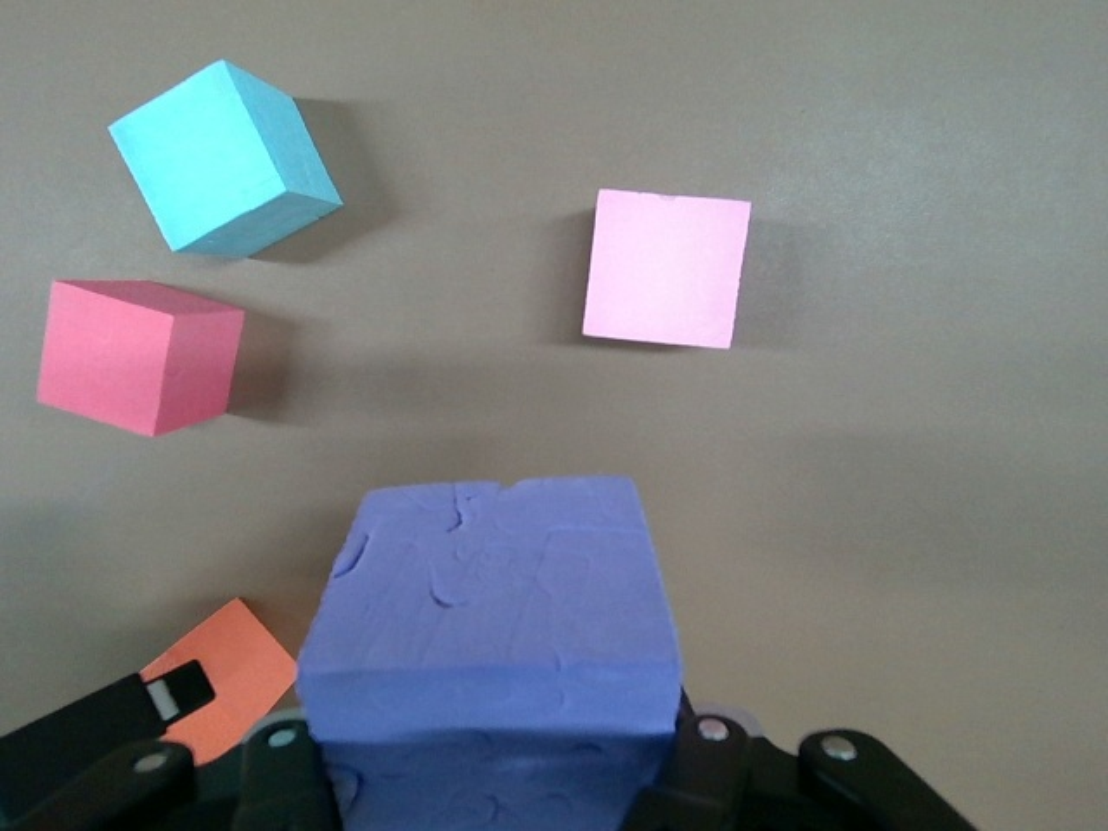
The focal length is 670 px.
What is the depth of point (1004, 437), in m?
0.332
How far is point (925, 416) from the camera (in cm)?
33.4
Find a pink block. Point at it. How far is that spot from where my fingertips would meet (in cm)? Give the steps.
Where the fingertips would meet: pixel (513, 662), depth: about 16.4 cm
Pink block: pixel (667, 251), depth: about 27.4 cm
Ahead = object depth - fingertip depth = 27.4 - 16.4 = 11.0 cm
Right of the fingertips: about 5.5 cm
Down from the fingertips: about -12.8 cm
Total distance = sqrt(ahead^2 + right^2 + down^2) = sqrt(11.0^2 + 5.5^2 + (-12.8)^2) = 17.8 cm
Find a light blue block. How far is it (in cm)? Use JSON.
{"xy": [225, 163], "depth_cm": 28.3}
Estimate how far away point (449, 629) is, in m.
0.110
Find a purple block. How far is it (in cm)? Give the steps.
Pixel: (490, 679)
Edges: (302, 654), (677, 654)
Size in pixels = 677 - 302 = 375 px
Real size: about 5.9 cm
Distance from the camera = focal length * real size / size in pixels = 670 * 5.9 / 375 = 10.5 cm
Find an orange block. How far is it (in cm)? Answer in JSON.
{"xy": [251, 670], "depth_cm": 36.5}
